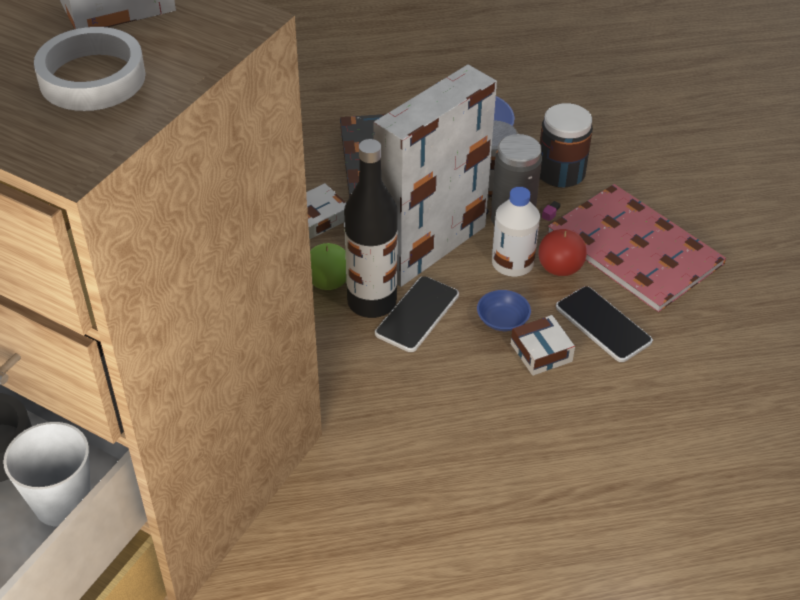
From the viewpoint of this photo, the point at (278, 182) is 1.26 meters away.
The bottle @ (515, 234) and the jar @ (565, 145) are 0.23 meters apart.
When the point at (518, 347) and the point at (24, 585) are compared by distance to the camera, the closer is the point at (24, 585).
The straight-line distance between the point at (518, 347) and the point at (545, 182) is 0.39 meters.
